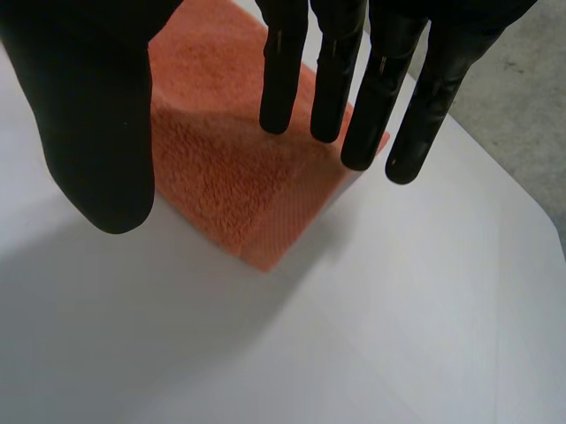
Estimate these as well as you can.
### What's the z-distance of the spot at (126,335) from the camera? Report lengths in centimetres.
The depth is 11.7 cm.

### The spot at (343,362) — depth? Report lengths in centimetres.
Close to 16.1 cm.

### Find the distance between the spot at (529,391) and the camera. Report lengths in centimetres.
It's 23.6 cm away.

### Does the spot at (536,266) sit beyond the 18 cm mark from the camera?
yes

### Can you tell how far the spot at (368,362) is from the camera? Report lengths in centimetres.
About 17.0 cm.

